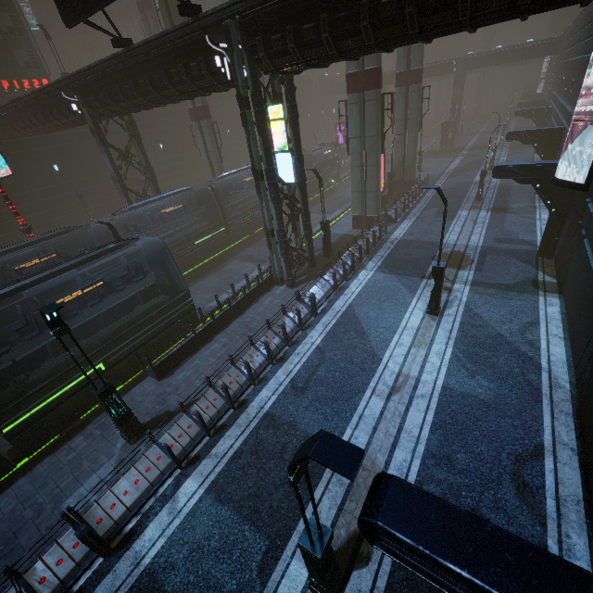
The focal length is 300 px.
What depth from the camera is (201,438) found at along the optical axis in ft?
32.1

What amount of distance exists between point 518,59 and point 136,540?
6803 cm

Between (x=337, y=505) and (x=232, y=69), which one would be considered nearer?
(x=337, y=505)

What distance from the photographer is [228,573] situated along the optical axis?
691 centimetres

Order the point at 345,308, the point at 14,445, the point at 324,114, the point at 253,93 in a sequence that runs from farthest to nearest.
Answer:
the point at 324,114, the point at 345,308, the point at 253,93, the point at 14,445

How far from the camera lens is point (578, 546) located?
21.2ft

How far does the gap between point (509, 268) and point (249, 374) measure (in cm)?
1478

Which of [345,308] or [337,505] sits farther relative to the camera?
[345,308]

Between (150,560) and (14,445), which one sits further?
(14,445)

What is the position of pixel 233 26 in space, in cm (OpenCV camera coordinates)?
(-247, -1065, 1169)

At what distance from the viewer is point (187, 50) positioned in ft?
40.8

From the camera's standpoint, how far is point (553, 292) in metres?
13.8

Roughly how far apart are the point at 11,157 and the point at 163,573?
3419 centimetres

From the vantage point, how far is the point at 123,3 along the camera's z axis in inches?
2325

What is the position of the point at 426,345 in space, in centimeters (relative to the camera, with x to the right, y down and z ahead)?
(530, 198, 1207)

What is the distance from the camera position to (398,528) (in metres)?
3.14

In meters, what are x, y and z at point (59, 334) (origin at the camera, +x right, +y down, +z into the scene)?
(-6.30, 1.00, 7.89)

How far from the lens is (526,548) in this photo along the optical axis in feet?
9.41

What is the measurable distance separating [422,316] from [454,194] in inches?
782

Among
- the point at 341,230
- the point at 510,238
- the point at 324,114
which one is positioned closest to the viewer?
the point at 510,238

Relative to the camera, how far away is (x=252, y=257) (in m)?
24.9

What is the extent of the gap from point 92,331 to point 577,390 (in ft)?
61.3

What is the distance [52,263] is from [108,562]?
14.5m
